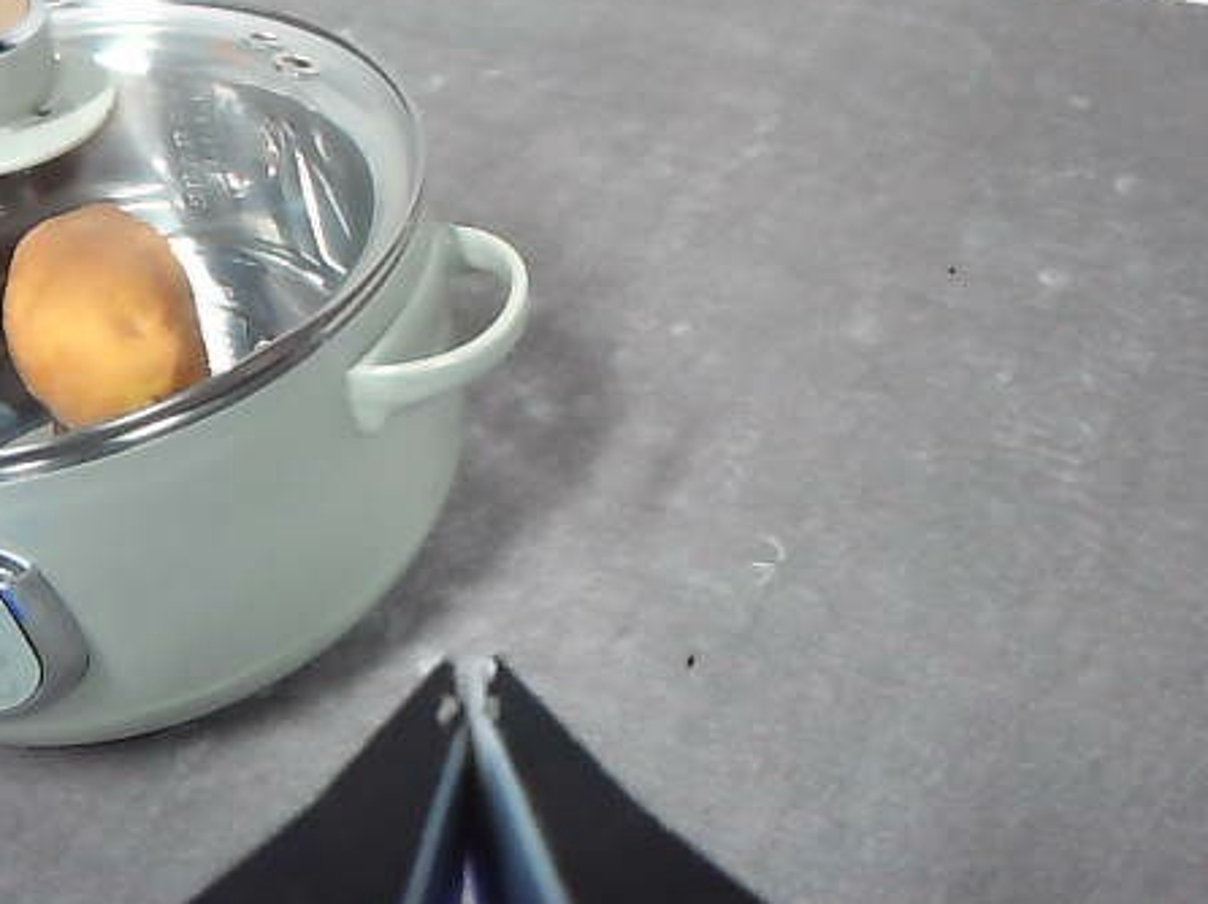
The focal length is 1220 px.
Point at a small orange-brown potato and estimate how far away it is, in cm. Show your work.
Position in the image: (104, 336)
Endpoints: (6, 342), (189, 281)
Size in the image = sqrt((189 - 6)^2 + (342 - 281)^2) = 193 px
True size ≈ 6.0 cm
Depth = focal length * true size / size in the image = 1220 * 6.0 / 193 = 37.9 cm
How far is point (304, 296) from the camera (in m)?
0.435
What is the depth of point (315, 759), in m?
0.384
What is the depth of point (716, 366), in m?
0.497
